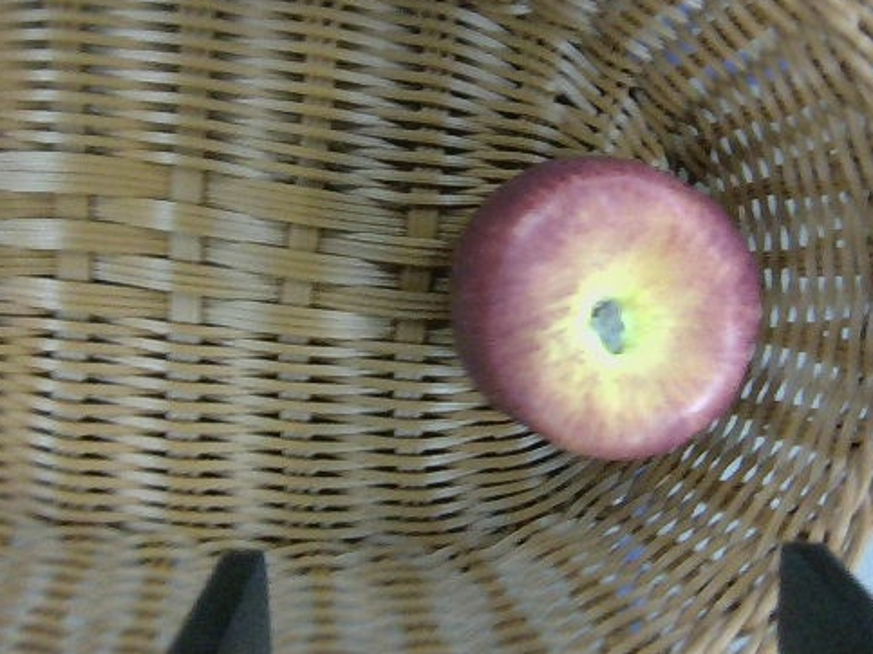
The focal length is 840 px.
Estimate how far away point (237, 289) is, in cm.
24.7
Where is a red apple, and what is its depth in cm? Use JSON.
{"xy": [606, 282], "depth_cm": 19.7}
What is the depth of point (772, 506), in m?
0.237
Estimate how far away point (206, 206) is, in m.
0.243
